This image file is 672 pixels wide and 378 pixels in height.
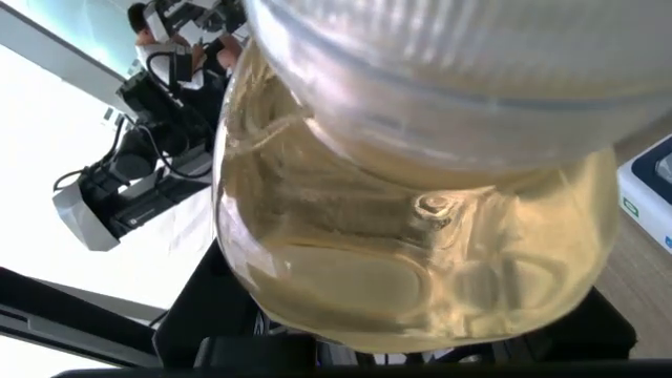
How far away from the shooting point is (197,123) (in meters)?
0.518

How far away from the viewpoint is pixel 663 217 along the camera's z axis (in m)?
0.274

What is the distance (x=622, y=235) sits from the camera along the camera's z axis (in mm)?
330

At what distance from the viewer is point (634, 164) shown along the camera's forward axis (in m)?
0.300

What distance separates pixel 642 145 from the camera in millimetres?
350

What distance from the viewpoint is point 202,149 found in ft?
1.756

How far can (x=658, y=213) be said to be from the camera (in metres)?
0.277

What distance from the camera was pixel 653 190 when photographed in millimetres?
282

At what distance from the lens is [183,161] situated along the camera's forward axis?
53.6 cm

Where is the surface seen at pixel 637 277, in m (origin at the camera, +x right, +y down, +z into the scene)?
(0.273, 0.083, 0.306)
